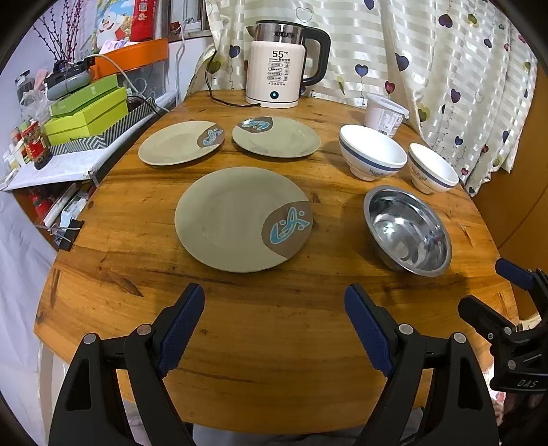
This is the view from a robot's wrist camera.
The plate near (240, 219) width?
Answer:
~14.8 centimeters.
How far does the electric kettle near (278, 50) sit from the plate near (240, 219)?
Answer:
~41.6 centimeters.
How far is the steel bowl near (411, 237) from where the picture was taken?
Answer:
~23.4 centimeters.
